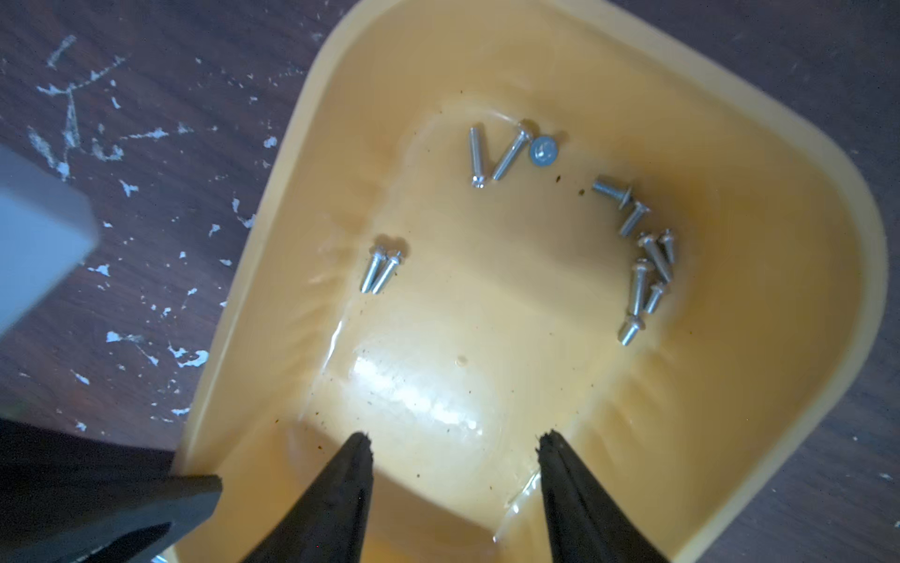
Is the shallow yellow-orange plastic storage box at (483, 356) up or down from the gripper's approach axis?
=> You'd move down.
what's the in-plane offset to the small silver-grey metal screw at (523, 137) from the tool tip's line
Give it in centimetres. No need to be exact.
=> It needs 3 cm right and 8 cm up.
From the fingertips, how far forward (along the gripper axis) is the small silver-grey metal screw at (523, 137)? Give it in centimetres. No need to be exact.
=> About 9 cm along the axis.
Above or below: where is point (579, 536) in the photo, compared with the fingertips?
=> Point (579, 536) appears below the fingertips in the photo.
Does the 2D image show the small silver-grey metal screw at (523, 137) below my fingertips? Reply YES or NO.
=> NO.
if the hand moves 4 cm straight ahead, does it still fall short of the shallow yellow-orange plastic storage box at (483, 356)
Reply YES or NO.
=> YES
